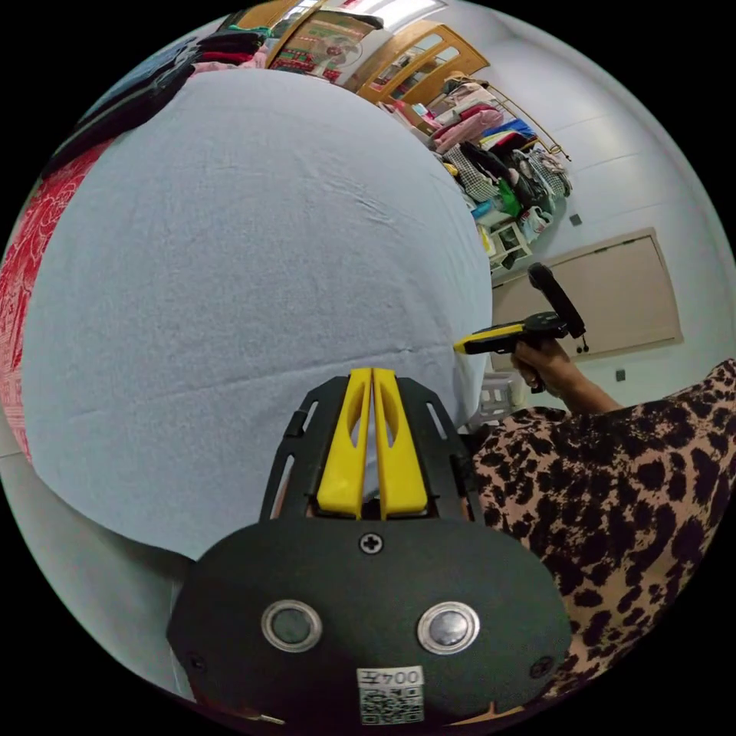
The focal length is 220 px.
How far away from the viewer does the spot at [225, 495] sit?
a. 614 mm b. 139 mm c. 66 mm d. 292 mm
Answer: b.
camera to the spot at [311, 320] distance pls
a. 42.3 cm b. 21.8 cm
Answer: b.
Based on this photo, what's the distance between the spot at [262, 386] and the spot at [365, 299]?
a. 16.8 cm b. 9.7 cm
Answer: a.
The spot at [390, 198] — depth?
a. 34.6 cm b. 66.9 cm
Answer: a.
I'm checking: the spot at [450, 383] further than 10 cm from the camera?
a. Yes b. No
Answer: a.
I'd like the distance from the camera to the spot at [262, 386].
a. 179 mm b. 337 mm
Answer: a.
